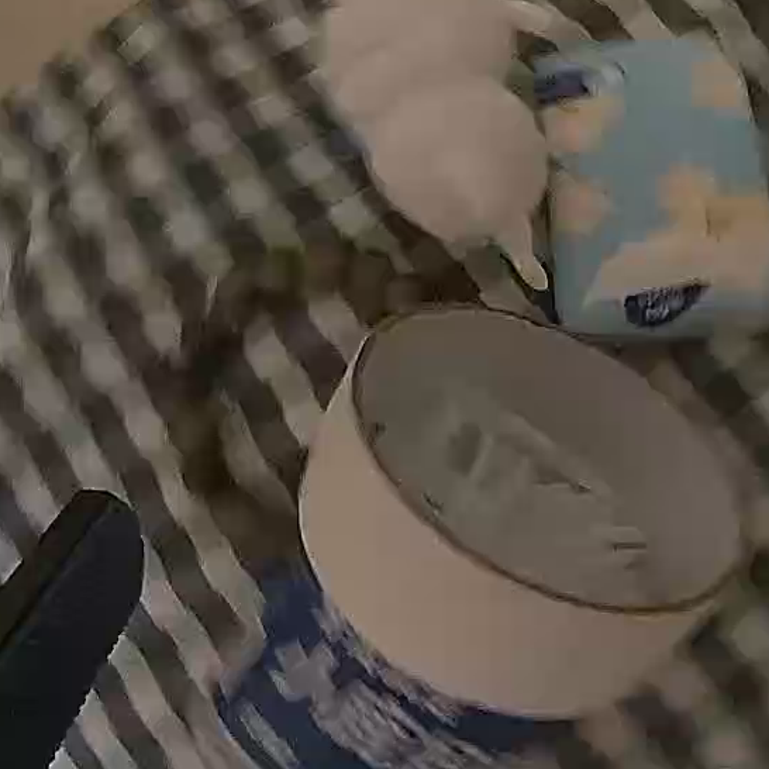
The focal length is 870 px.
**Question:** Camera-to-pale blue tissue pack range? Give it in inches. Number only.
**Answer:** 6.6

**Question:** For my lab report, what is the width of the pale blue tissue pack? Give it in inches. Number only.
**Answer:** 1.8

